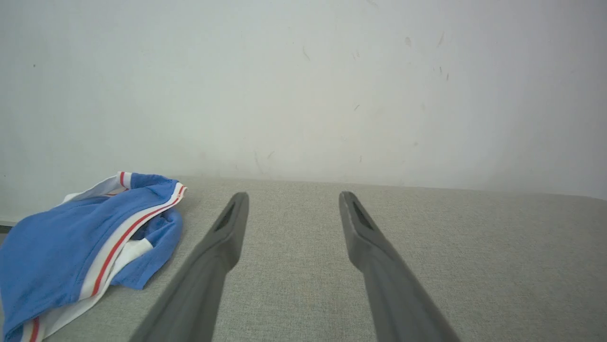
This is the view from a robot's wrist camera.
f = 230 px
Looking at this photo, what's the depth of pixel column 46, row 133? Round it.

61 centimetres

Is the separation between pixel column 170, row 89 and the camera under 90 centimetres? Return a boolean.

true

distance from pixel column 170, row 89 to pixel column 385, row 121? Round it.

50 centimetres

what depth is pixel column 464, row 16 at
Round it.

43 centimetres

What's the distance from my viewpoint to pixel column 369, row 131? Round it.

56 centimetres

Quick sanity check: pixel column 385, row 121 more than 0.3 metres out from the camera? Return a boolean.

true

